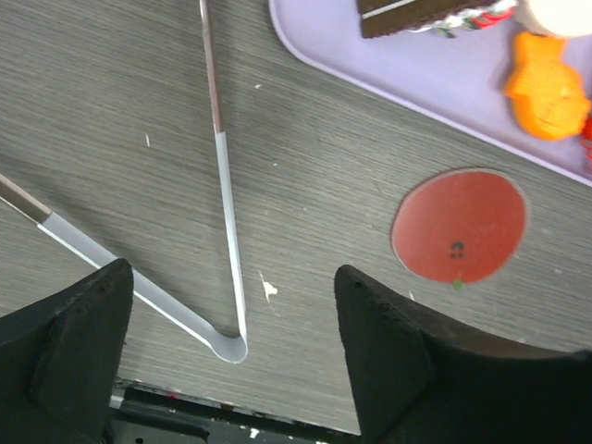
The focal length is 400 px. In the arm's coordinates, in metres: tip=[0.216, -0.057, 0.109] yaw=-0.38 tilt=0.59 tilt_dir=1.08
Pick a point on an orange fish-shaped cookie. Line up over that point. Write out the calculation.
Orange fish-shaped cookie: pixel (544, 88)
Where the gripper would land: (222, 208)
Offset right in the picture ≈ 0.172 m
Offset up in the picture ≈ 0.069 m
Picture right, in the arm's axes = (cos(yaw), sin(yaw)) = (cos(-0.38), sin(-0.38)) = (0.929, -0.371)
Picture up, in the arm's axes = (-sin(yaw), cos(yaw)) = (0.371, 0.929)
Move = offset right * picture right + offset up * picture up = 0.172 * (0.929, -0.371) + 0.069 * (0.371, 0.929) = (0.185, 0.000) m
Goal = tip + move = (0.216, -0.057) + (0.185, 0.000) = (0.401, -0.057) m
Length of the move = sqrt(0.185^2 + 0.000^2) = 0.185 m
Lined up already (within 0.02 m)? 0.185 >= 0.02, so no
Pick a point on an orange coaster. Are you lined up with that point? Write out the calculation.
Orange coaster: pixel (459, 224)
Where the gripper would land: (222, 208)
Offset right in the picture ≈ 0.152 m
Offset up in the picture ≈ -0.013 m
Picture right, in the arm's axes = (cos(yaw), sin(yaw)) = (cos(-0.38), sin(-0.38)) = (0.929, -0.371)
Picture up, in the arm's axes = (-sin(yaw), cos(yaw)) = (0.371, 0.929)
Move = offset right * picture right + offset up * picture up = 0.152 * (0.929, -0.371) + (-0.013) * (0.371, 0.929) = (0.136, -0.068) m
Goal = tip + move = (0.216, -0.057) + (0.136, -0.068) = (0.352, -0.125) m
Length of the move = sqrt(0.136^2 + (-0.068)^2) = 0.152 m
Lined up (within 0.02 m)? 0.152 >= 0.02, so no
